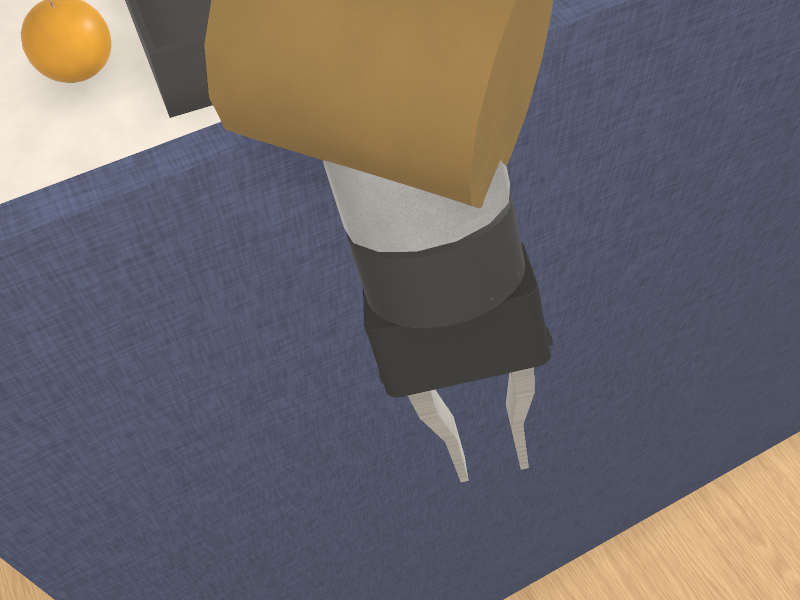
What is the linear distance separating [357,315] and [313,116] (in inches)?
8.97

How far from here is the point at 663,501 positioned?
1445 mm

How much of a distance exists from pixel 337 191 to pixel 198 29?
0.608 metres

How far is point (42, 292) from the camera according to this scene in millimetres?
387

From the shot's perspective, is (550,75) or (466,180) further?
(550,75)

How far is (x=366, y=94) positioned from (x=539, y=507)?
2.855 feet

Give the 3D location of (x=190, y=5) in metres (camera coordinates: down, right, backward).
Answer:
(-0.308, -0.219, -0.911)

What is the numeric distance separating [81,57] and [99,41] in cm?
2.4

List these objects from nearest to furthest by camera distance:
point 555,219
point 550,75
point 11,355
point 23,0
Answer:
1. point 11,355
2. point 550,75
3. point 555,219
4. point 23,0

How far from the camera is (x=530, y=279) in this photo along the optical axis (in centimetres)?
39.0

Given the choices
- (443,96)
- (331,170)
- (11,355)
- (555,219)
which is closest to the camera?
(443,96)

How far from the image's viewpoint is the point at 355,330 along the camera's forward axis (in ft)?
1.785

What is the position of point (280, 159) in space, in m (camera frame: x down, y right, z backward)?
(-0.064, -0.054, -0.397)

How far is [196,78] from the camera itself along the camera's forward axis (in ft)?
2.625

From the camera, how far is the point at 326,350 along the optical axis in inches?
21.47

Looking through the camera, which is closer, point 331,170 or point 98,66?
point 331,170

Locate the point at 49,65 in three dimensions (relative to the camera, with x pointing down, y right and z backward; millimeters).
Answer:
(-217, -325, -807)

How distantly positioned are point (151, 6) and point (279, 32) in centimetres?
67.7

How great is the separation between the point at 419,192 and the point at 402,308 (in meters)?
0.058

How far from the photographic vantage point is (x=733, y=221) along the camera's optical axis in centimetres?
70.4

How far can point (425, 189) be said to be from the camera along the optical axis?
1.083ft

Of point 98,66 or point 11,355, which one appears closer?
point 11,355

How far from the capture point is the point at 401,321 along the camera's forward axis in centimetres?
37.8
